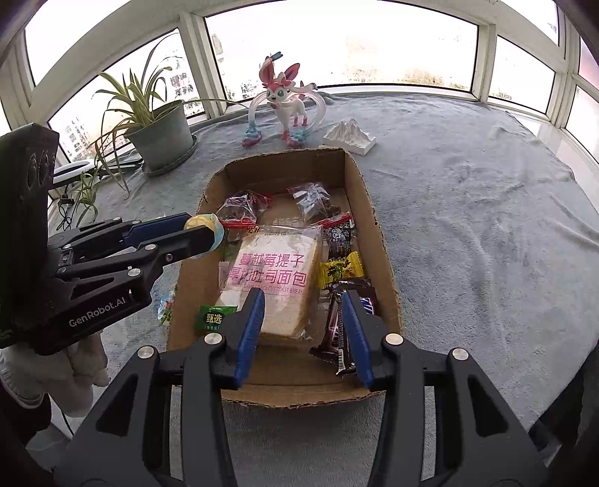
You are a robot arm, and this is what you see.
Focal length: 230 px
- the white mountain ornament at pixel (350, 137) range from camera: 36 centimeters
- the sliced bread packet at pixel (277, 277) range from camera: 19 centimeters
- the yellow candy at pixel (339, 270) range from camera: 22 centimeters
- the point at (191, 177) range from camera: 39 centimeters
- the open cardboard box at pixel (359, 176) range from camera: 23 centimeters
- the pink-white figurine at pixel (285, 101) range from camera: 36 centimeters
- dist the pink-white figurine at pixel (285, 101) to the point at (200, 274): 33 centimeters
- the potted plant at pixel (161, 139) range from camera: 37 centimeters
